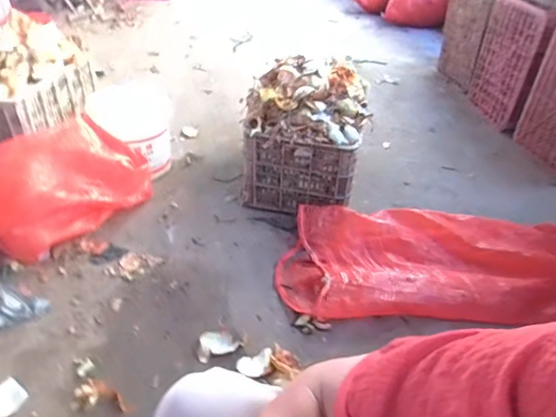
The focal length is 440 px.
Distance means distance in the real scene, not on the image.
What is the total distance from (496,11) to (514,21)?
0.512ft

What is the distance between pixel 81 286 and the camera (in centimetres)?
112.1

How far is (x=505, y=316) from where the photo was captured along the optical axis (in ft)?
3.594

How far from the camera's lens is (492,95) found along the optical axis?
2055 mm

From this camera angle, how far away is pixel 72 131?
1.274 meters

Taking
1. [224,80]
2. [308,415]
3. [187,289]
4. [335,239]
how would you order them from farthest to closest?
[224,80], [335,239], [187,289], [308,415]

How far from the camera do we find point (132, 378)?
930 mm

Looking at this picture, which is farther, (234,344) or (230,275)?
(230,275)

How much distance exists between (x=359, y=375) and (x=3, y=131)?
4.702 ft

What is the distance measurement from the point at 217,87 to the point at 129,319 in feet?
4.577

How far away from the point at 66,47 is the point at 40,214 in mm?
704

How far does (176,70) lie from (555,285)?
1859 mm

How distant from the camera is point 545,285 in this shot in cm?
113.9

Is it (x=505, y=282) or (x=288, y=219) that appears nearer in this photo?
(x=505, y=282)

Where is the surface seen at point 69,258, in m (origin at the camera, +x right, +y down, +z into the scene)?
(-0.547, 0.132, 1.181)

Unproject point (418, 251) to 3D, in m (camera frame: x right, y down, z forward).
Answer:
(0.407, 0.123, 1.253)

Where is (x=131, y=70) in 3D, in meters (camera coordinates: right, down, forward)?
(-0.729, -0.686, 2.217)

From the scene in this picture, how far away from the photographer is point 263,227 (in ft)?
4.365

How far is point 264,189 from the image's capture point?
136.2cm

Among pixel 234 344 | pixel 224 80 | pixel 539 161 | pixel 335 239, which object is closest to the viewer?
pixel 234 344

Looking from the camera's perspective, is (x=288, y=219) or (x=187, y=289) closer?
(x=187, y=289)

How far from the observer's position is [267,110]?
1268 mm

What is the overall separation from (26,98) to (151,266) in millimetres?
675
